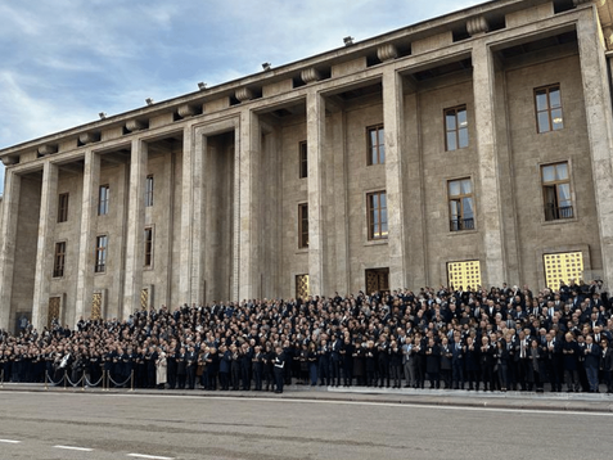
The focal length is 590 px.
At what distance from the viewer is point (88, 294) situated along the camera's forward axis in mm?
35605

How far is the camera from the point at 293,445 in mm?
8645

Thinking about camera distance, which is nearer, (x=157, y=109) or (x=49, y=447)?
(x=49, y=447)

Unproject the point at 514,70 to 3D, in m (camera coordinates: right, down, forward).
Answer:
(9.37, -7.20, 26.72)

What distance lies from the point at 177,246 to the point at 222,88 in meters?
9.84

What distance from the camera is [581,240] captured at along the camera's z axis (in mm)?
23841

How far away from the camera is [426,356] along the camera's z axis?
53.9 ft

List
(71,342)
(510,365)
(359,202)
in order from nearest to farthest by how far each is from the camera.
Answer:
(510,365) → (71,342) → (359,202)

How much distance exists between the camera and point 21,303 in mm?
40690

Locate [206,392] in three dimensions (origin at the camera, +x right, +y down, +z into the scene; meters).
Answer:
(-3.15, 5.11, 18.65)

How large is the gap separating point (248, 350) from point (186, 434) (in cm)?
901

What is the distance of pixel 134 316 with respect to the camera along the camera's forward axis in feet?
94.5

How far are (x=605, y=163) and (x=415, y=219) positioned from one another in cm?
882

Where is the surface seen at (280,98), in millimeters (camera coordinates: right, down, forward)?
(-1322, -6763, 30459)

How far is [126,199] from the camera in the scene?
39238mm

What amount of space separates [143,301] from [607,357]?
2785cm

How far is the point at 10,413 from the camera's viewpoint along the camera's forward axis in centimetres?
1419

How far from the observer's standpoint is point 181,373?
65.9ft

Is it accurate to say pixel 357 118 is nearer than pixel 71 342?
No

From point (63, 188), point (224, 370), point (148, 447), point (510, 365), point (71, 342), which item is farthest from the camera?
point (63, 188)

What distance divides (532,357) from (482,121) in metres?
12.4

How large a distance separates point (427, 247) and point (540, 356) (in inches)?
506

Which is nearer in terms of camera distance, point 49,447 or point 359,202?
point 49,447
